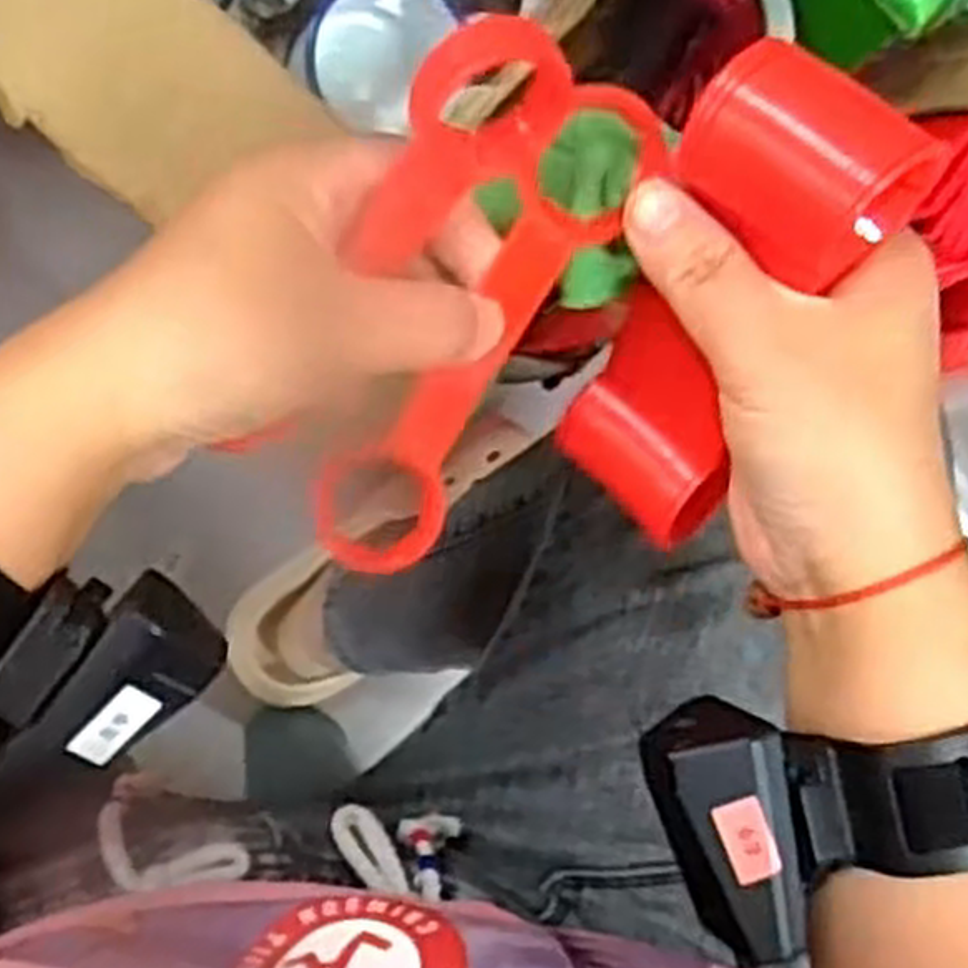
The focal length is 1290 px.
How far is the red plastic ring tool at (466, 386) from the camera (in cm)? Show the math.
Edges: (638, 100), (338, 565)
Real size parallel to the image plane ≈ 15.1 cm
Size in pixels = √((638 − 338)² + (565 − 100)²) = 553 px
Distance from the camera = focal length × real size / size in pixels = 1290 × 15.1 / 553 = 35.2 cm
